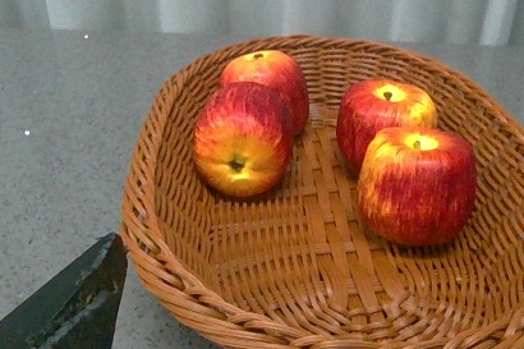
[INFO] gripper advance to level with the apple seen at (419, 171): 0.15 m.
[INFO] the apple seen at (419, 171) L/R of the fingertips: Right.
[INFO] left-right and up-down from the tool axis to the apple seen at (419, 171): Right: 0.06 m, down: 0.08 m.
